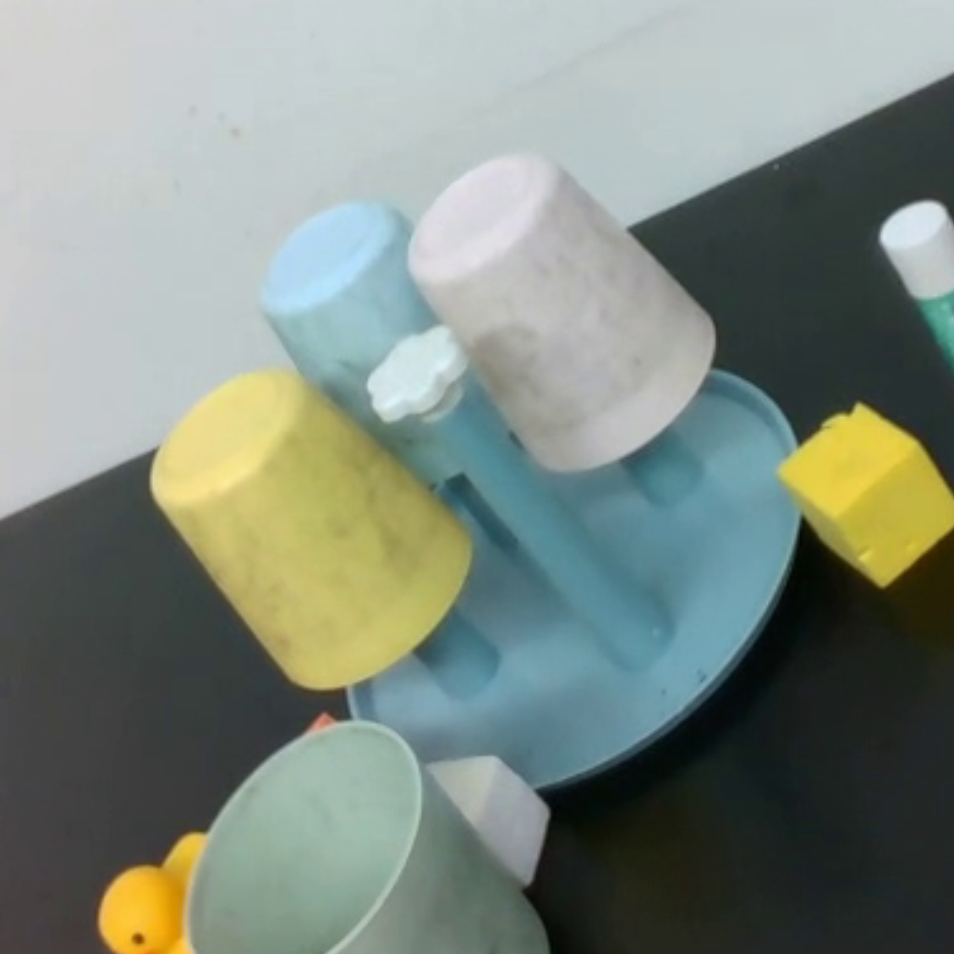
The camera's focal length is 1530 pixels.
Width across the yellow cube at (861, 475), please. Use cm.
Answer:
My estimate is 4.1 cm.
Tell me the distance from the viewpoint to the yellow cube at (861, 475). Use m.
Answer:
0.393 m or so.
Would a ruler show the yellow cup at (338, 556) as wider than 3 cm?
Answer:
Yes.
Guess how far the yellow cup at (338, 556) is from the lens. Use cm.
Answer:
About 37.2 cm from the camera.
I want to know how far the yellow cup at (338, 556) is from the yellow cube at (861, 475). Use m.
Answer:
Just about 0.134 m.
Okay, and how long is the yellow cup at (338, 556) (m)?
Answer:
It measures roughly 0.082 m.
